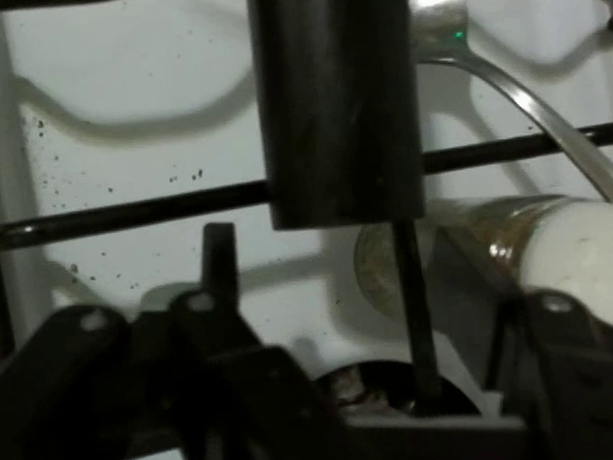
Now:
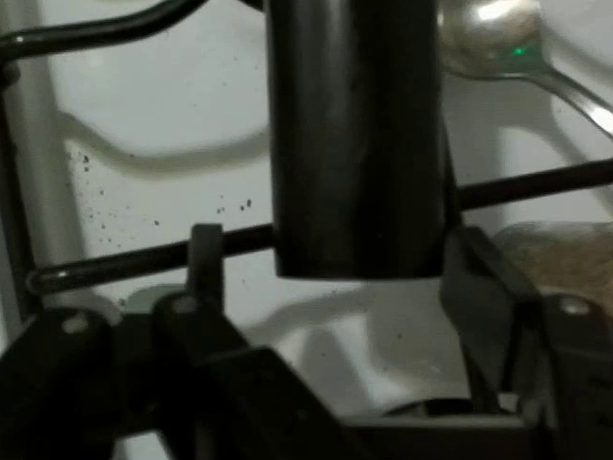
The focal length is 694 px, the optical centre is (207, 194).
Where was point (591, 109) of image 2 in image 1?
[514, 92]
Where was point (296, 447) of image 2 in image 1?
on the gripper
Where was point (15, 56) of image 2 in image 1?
out of view
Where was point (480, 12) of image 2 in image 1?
out of view
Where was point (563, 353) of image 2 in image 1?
on the gripper
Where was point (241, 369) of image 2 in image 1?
on the gripper
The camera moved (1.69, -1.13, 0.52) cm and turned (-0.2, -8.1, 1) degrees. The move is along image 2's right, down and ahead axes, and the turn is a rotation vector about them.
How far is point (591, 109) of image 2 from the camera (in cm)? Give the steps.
In image 1: (514, 92)
Lens distortion: small
Without the rotation = (514, 92) rotated by (0.2, 8.1, -1) degrees = (638, 75)
Disparity in x = 638 - 591 = 47 px
Pixels from centre = 638 - 207 = 431 px
Depth = (focal length * move right - pixels from centre * move ahead) / disparity = (694 * 1.69 - 431 * 0.52) / 47 = (1172.86 - 224.12) / 47 = 948.74 / 47 = 20.2 cm
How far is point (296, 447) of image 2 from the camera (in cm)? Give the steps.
In image 1: it moves with the camera, so can't triangulate
Depth: about 8.2 cm
